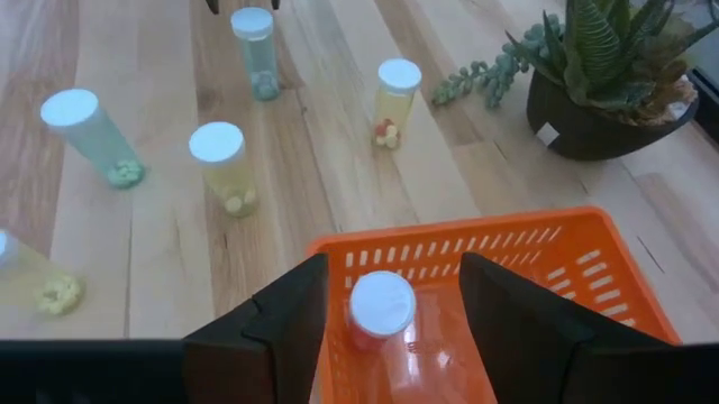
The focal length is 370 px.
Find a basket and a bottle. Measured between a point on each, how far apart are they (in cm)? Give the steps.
Basket: at (560, 246), depth ≈ 20.3 cm
Bottle: at (73, 113), depth ≈ 18.4 cm
Gap across the image ≈ 26.8 cm
Depth gap = 20.3 − 18.4 = 1.9 cm
Distance = √(gap across the image² + depth gap²) = √(26.8² + 1.9²) = 26.9 cm
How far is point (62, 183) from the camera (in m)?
0.23
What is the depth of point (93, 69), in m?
0.28
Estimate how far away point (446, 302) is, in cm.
21.1
